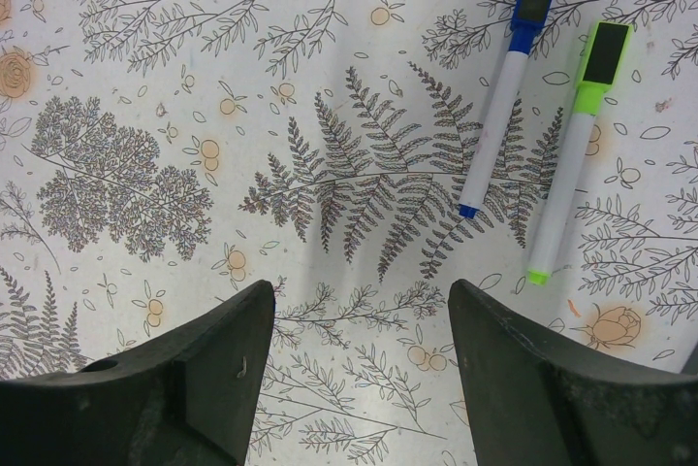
Which side edge of the image, left or right, would the green-ended pen at (611, 34) reach if pushed sideways along the longest route out?
A. right B. left

B.

Swiping the green-ended pen at (611, 34) toward the gripper: left or right, from the camera's view?
A. right B. left

B.

